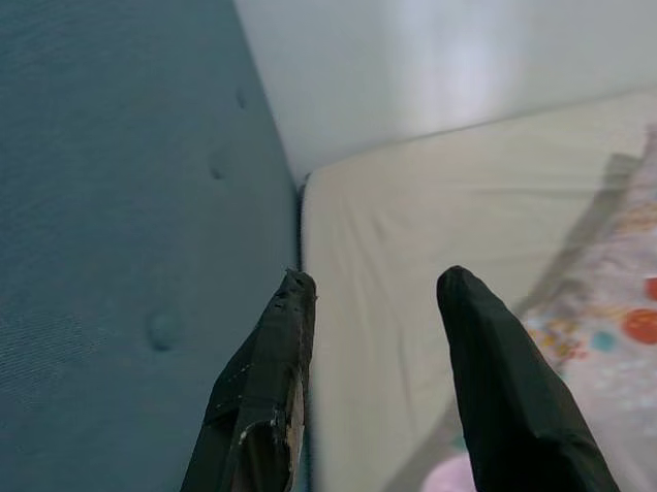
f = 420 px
[INFO] far object the pillow at (619, 320) vs the surface at (543, 96): surface at (543, 96)
[INFO] the surface at (25, 394) camera depth (metres): 0.156
[INFO] dist the surface at (79, 440) to the pillow at (619, 320) (metres): 0.378
[INFO] more distant of the surface at (357, 382) / the surface at (79, 440): surface at (357, 382)
[INFO] further back: the surface at (595, 80) or the surface at (490, 336): surface at (595, 80)
[INFO] the surface at (225, 96) range from camera (metres): 0.521
